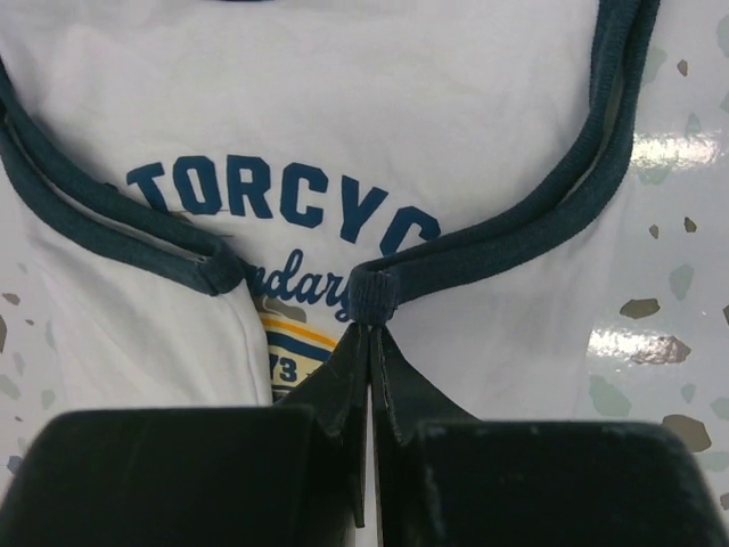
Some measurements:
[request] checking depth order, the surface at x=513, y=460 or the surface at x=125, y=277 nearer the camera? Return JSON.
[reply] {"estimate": "surface at x=513, y=460"}
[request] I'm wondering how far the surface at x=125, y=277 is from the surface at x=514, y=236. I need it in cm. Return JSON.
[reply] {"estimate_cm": 17.4}
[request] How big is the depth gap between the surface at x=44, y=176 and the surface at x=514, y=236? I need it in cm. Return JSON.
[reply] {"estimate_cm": 4.0}
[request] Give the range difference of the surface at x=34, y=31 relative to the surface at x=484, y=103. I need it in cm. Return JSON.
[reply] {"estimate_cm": 2.7}
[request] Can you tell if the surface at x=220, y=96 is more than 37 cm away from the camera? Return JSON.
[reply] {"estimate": false}
